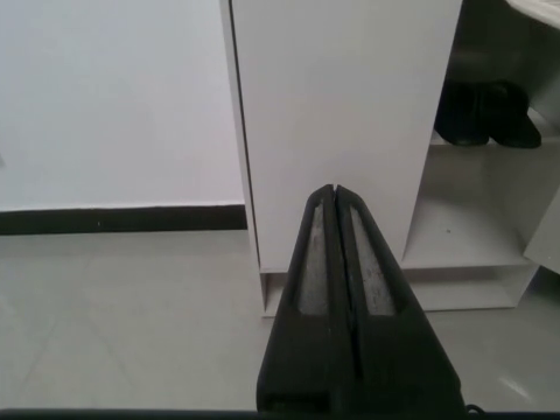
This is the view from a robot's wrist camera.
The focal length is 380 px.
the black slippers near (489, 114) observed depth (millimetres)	524
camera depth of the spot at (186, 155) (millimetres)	720
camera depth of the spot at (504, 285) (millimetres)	651
